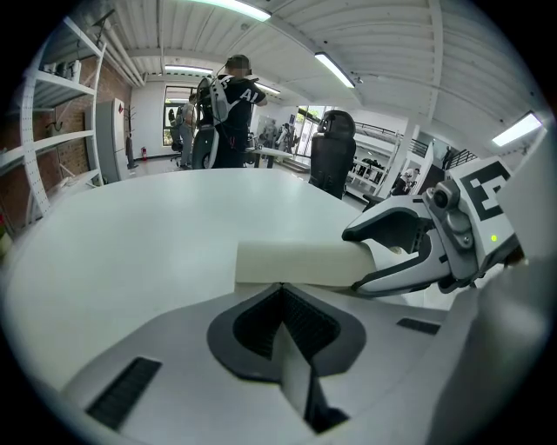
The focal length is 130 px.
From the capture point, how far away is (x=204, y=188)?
0.911 ft

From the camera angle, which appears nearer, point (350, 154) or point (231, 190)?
point (231, 190)

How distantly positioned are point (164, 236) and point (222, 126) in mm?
1180

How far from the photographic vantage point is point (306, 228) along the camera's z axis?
0.23m

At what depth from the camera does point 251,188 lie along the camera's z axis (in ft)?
1.08

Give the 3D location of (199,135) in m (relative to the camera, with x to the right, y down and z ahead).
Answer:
(-0.728, -0.785, 0.964)

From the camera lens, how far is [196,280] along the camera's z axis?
111mm

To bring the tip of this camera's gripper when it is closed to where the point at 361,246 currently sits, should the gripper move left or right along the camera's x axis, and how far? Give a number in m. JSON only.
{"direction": "right", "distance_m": 0.090}

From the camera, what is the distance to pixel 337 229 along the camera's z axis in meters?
0.25

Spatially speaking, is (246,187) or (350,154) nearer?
(246,187)

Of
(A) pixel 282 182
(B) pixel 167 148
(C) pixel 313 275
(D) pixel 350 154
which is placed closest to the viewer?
(C) pixel 313 275

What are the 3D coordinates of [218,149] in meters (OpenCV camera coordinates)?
(-0.551, -0.654, 1.045)

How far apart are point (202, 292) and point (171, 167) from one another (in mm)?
4105

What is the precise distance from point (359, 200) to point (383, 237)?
152.73 inches

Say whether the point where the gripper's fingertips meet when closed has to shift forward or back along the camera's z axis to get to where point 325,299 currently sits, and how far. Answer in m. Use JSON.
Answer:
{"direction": "back", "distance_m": 0.033}

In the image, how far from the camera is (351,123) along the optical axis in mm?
575

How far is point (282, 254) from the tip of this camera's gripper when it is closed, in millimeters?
25

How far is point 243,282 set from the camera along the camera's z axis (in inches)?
4.29

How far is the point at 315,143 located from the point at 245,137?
2.158 feet

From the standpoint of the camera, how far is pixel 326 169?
83.1cm

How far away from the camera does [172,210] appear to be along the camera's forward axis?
7.37 inches

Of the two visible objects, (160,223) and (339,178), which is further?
(339,178)

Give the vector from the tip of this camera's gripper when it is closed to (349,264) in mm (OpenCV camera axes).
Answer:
(66, -7, 15)

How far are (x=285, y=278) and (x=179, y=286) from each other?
0.337 feet

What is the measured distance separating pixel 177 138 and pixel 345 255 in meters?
4.71

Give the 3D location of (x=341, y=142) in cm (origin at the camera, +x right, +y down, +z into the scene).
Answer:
(34.4, -43.7, 62.2)

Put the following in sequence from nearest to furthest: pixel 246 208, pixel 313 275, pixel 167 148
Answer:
pixel 313 275
pixel 246 208
pixel 167 148
